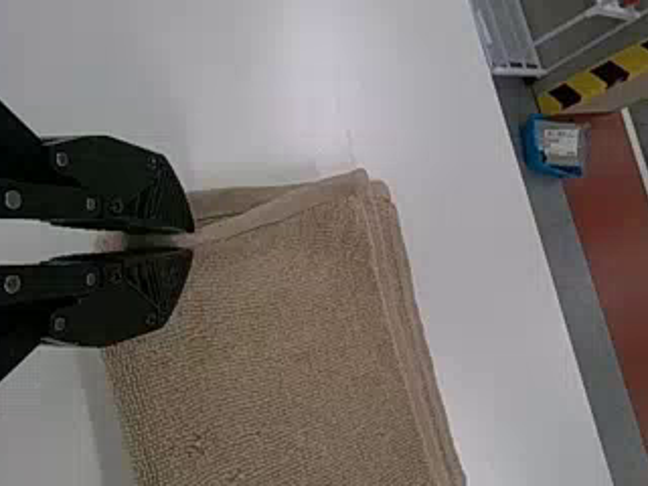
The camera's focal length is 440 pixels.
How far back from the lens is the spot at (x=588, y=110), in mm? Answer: About 2065 mm from the camera.
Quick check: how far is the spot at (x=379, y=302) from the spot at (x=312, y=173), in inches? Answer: 3.4 in or so.
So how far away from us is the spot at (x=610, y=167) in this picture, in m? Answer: The camera is 2.205 m from the spot at (x=610, y=167).
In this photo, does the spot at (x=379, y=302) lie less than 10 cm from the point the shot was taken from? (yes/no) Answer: no
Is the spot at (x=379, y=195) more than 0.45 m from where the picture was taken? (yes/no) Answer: no
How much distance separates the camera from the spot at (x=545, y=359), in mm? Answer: That's 342 mm.
